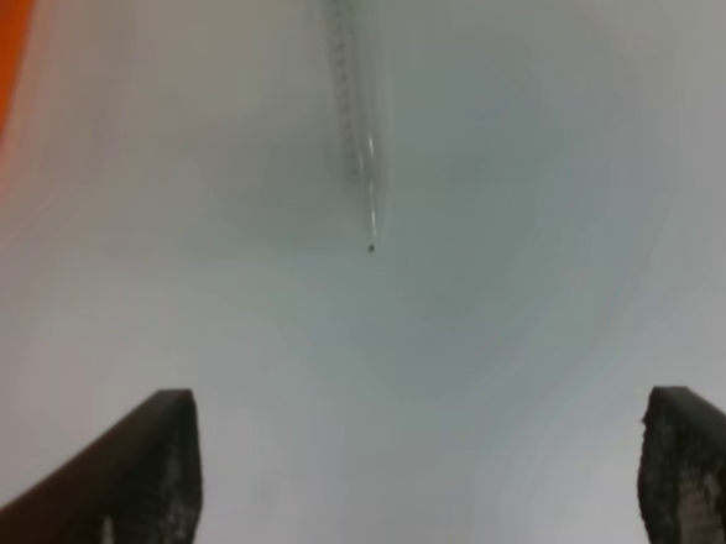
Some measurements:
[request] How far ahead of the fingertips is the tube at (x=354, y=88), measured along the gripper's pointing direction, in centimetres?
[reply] 22.2cm.
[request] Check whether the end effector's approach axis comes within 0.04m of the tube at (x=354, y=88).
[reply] Yes.
